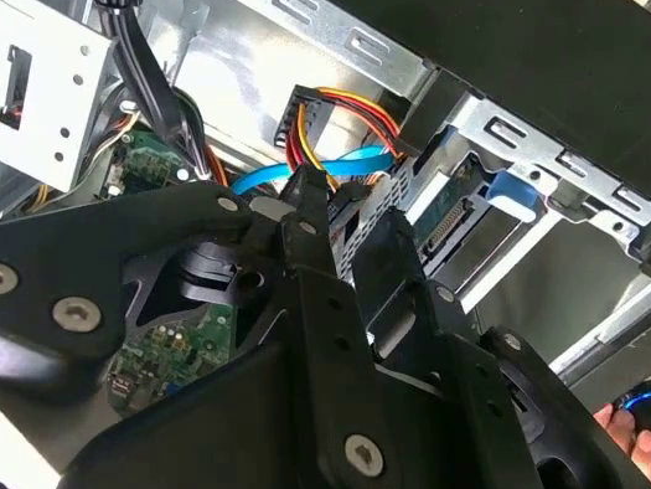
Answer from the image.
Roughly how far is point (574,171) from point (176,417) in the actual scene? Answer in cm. Straight line: 13.4 cm.
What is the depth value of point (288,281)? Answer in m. It's 0.095 m away.
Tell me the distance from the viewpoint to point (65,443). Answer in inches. Around 2.4 in.
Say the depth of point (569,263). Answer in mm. 243 mm or so.
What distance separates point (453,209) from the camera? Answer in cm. The camera is 18.0 cm from point (453,209).
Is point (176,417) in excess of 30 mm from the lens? Yes
